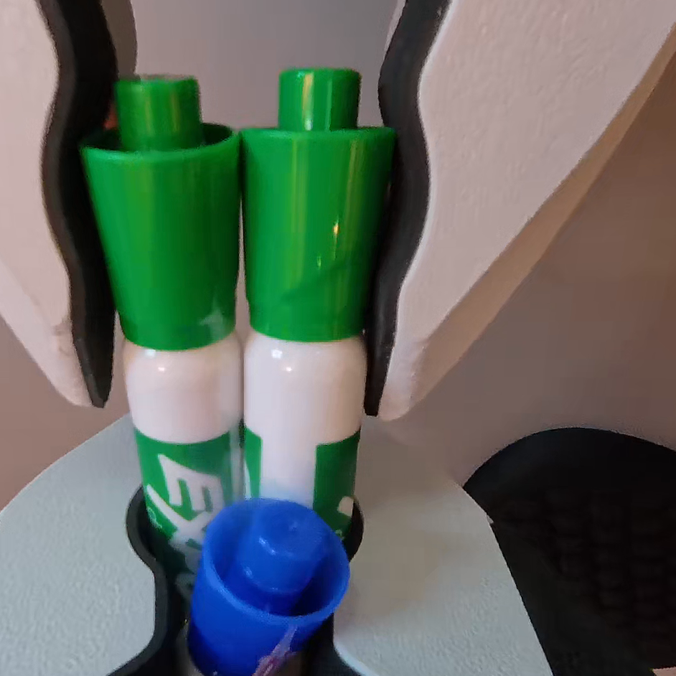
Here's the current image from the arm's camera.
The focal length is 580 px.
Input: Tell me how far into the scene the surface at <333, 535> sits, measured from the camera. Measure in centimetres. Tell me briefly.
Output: 7.1 cm or so.
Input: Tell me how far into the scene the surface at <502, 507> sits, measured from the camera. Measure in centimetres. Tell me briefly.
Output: 27.1 cm or so.
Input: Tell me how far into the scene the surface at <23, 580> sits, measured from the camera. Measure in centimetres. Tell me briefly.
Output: 7.0 cm or so.
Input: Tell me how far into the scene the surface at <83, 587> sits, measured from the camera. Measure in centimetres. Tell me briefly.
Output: 7.0 cm or so.
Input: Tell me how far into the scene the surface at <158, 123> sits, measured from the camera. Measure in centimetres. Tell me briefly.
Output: 6.2 cm or so.
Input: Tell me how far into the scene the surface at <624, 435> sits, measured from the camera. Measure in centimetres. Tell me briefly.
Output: 27.6 cm or so.
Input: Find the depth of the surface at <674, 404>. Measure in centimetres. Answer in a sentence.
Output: The camera is 27.7 cm from the surface at <674, 404>.
